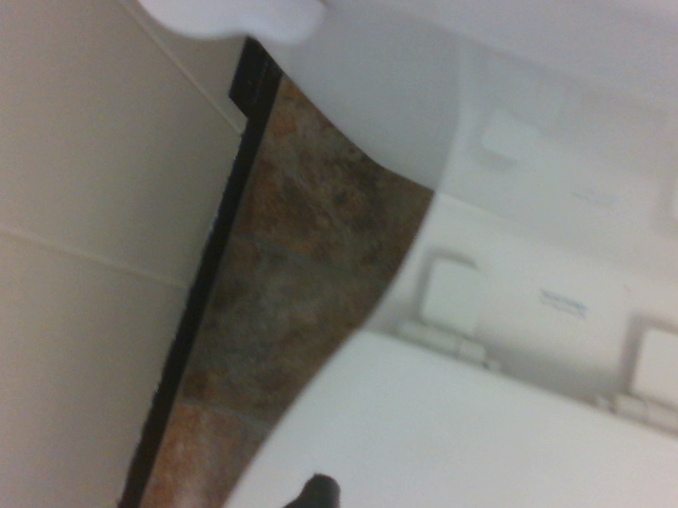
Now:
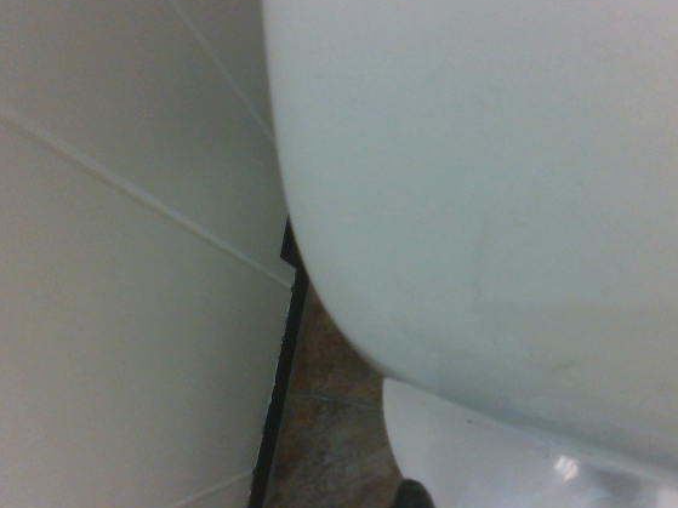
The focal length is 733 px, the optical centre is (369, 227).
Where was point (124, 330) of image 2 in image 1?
[56, 77]
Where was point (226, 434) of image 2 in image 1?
[159, 233]
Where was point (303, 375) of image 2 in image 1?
[250, 225]
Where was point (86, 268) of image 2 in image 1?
[23, 5]
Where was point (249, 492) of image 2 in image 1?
[182, 303]
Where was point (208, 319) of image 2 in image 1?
[145, 116]
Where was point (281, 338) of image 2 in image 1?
[228, 180]
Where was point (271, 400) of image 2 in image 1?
[212, 232]
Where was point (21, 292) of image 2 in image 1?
out of view
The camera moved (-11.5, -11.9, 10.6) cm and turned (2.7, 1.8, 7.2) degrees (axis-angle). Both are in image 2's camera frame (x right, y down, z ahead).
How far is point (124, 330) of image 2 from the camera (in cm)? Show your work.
In image 1: (56, 77)
Lens distortion: small
Without the rotation = (56, 77) rotated by (-2.7, -1.8, -7.2) degrees = (16, 153)
Disparity in y = 153 - 330 = -177 px
Pixels from centre = 153 - 227 = -74 px
Depth = (focal length × move down - pixels from centre × move ahead) / disparity = (733 × (-11.9) - (-74) × 10.6) / (-177) = (-8722.7 - (-784.4)) / (-177) = -7938.3 / (-177) = 44.8 cm
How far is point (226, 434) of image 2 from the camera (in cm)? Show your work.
In image 1: (159, 233)
Lens distortion: small
Without the rotation = (159, 233) rotated by (-2.7, -1.8, -7.2) degrees = (138, 296)
Disparity in y = 296 - 434 = -138 px
Pixels from centre = 296 - 227 = 69 px
Depth = (focal length × move down - pixels from centre × move ahead) / disparity = (733 × (-11.9) - 69 × 10.6) / (-138) = (-8722.7 - 731.4) / (-138) = -9454.1 / (-138) = 68.5 cm
